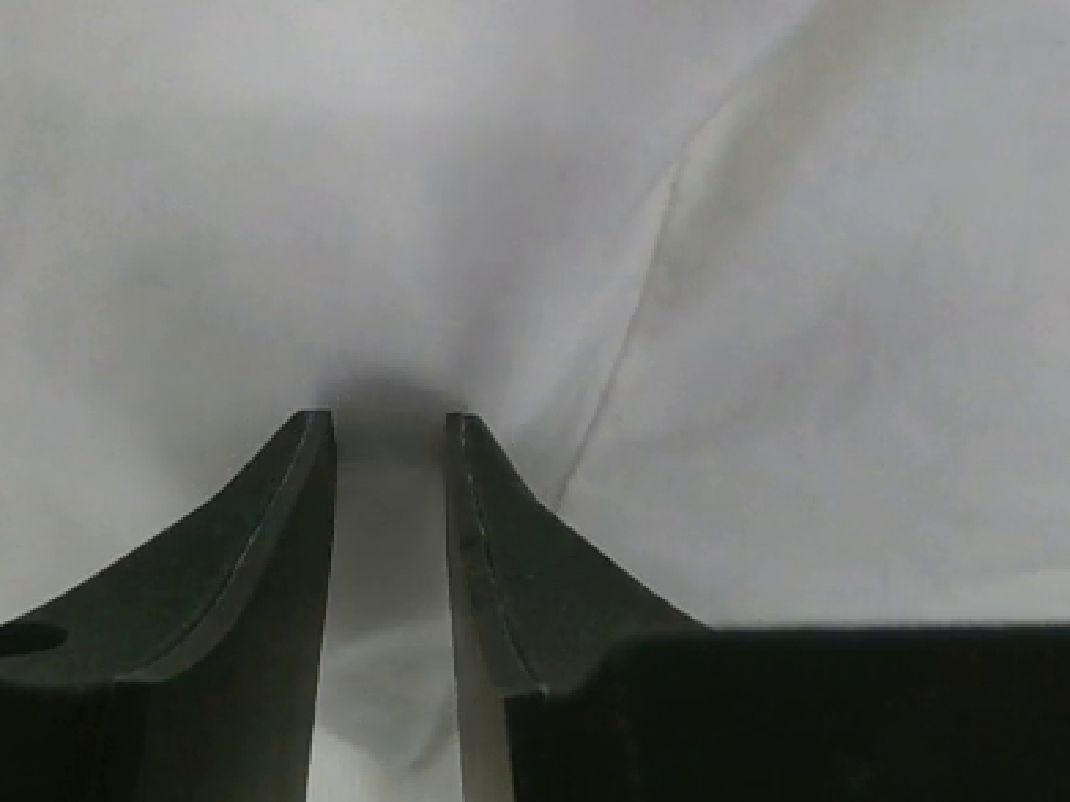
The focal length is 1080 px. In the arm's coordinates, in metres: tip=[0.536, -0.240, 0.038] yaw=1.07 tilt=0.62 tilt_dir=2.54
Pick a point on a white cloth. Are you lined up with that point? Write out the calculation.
White cloth: pixel (105, 53)
Where the gripper would land, going straight down: (384, 432)
Gap right in the picture ~ -0.036 m
Gap up in the picture ~ 0.052 m
Picture right, in the arm's axes = (cos(yaw), sin(yaw)) = (cos(1.07), sin(1.07)) = (0.480, 0.877)
Picture up, in the arm's axes = (-sin(yaw), cos(yaw)) = (-0.877, 0.480)
Move = gap right * picture right + gap up * picture up = -0.036 * (0.480, 0.877) + 0.052 * (-0.877, 0.480) = (-0.063, -0.007) m
New position = tip + move = (0.536, -0.240) + (-0.063, -0.007) = (0.473, -0.247) m
Distance to move = sqrt((-0.063)**2 + (-0.007)**2) = 0.063 m
Lined up (within 0.02 m)? 0.063 >= 0.02, so no
